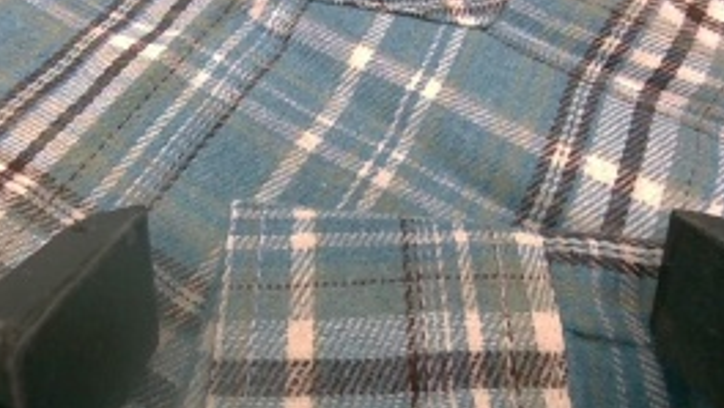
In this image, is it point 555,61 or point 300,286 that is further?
point 555,61

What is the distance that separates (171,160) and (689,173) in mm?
73

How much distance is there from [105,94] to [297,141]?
30 millimetres

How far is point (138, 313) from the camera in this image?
0.062 metres

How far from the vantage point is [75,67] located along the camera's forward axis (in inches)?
3.58

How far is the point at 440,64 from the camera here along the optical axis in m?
0.091

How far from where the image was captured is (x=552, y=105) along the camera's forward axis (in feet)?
0.288

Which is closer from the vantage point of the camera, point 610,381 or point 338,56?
point 610,381

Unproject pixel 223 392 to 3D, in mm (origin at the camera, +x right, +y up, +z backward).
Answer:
(-15, -21, -66)

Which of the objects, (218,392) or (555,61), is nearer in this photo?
(218,392)

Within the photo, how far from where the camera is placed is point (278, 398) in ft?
0.215

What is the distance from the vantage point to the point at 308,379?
6.7 centimetres

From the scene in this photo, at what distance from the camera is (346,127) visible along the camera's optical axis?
87 mm

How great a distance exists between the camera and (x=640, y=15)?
97 millimetres

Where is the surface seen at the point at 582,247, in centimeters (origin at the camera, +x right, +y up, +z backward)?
(2.8, -0.6, -7.8)

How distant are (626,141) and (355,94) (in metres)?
0.040

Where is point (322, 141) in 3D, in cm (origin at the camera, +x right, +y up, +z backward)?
(-0.6, 0.9, -8.6)

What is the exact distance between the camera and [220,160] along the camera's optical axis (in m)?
0.084

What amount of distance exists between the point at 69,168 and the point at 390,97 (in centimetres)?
4.7

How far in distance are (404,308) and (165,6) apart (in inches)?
2.47

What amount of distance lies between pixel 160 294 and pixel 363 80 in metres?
0.042
